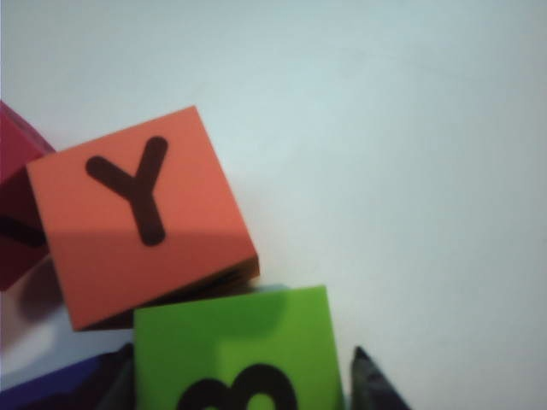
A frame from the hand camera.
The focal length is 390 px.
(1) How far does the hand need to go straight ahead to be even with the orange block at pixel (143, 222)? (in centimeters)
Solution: 2.1 cm
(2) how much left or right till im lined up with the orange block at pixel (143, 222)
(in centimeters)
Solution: Left 2.7 cm
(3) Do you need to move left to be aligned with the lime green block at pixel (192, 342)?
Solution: Yes
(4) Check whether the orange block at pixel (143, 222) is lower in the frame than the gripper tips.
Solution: No
